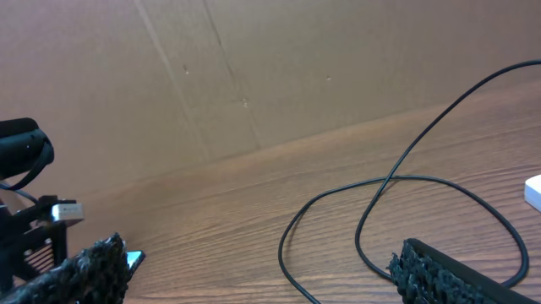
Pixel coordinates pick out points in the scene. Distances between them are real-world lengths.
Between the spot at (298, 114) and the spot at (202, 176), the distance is 26.6 cm.
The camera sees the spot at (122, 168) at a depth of 76.1 cm.
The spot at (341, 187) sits 42.5 cm from the camera.
